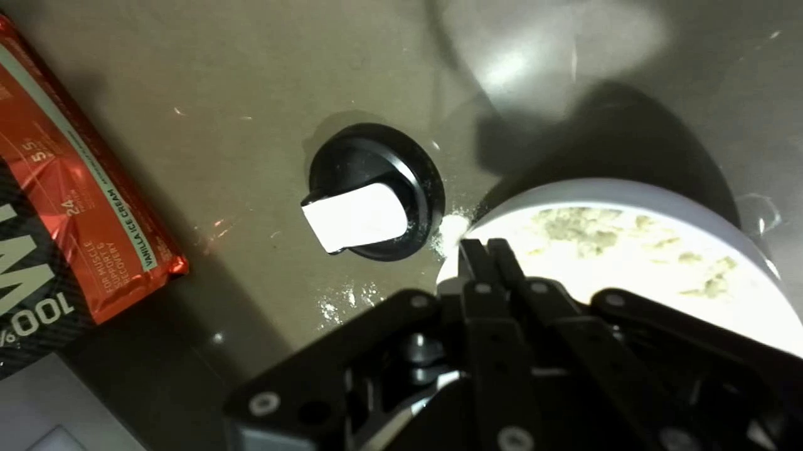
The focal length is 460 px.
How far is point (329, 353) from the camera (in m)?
0.099
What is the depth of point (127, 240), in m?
0.424
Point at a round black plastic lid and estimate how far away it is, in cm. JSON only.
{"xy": [374, 176], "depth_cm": 27.7}
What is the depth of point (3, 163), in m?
0.359
